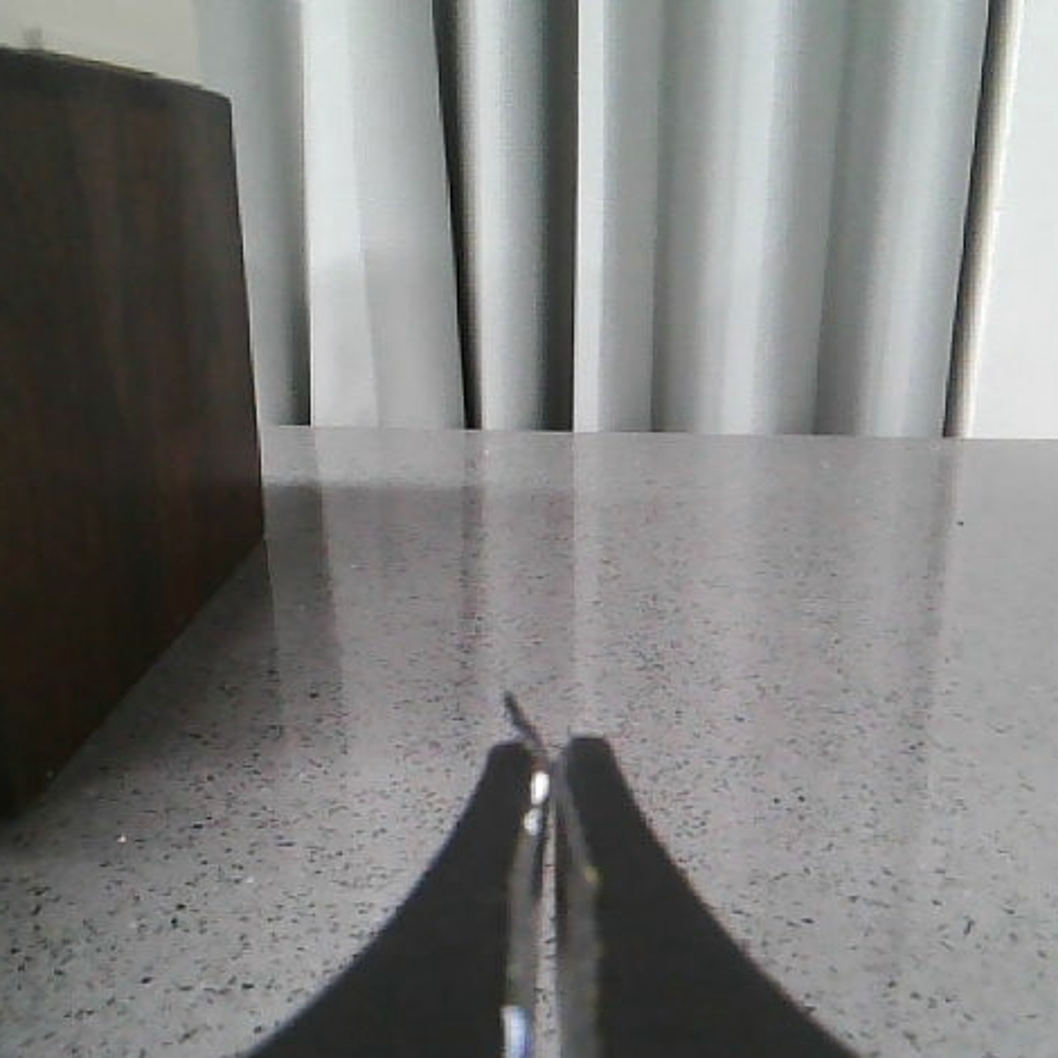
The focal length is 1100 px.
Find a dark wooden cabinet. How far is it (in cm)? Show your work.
Location: (55, 406)
Edges: (46, 55), (46, 782)
Size in pixels = 782 - 55 = 727 px
True size ≈ 21.0 cm
Depth = focal length × true size / size in pixels = 1100 × 21.0 / 727 = 31.8 cm
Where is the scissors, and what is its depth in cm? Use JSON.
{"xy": [523, 716], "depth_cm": 37.5}
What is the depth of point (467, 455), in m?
0.705
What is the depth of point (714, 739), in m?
0.358
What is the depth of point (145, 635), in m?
0.400
